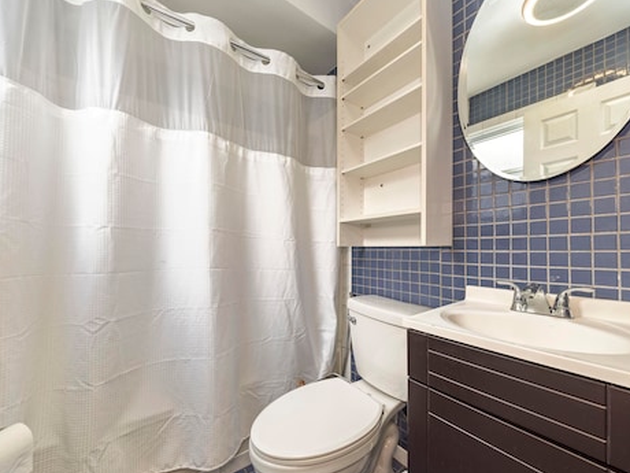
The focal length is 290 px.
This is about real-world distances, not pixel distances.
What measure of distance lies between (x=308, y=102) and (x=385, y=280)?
1077 mm

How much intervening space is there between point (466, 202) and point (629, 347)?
67 cm

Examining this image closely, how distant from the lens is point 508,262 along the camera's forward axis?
1016mm

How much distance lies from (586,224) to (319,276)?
1.14 meters

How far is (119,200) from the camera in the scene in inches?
43.5

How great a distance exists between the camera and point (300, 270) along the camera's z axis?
1574 mm

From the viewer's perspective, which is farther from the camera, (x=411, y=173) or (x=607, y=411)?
(x=411, y=173)

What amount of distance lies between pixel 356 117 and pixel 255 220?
0.79m

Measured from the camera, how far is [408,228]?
1.36m

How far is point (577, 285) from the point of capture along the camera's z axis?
856 millimetres

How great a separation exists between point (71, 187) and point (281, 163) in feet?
2.71

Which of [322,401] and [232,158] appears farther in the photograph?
[232,158]

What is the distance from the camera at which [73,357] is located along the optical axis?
39.5 inches

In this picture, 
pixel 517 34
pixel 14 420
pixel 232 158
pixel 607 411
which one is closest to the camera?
pixel 607 411

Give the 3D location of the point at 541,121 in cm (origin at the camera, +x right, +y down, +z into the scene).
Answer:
(77, -38, 99)

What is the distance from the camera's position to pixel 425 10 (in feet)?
3.72

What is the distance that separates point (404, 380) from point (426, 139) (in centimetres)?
92

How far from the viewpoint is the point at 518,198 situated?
39.9 inches

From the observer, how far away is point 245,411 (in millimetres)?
1357

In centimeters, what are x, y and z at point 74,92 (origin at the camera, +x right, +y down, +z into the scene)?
(-83, -49, 111)

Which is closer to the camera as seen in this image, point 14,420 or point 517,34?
point 14,420

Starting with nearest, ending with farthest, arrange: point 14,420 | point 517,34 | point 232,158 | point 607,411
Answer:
point 607,411, point 14,420, point 517,34, point 232,158

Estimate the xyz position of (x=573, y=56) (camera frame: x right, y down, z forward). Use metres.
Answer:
(0.82, -0.56, 0.94)
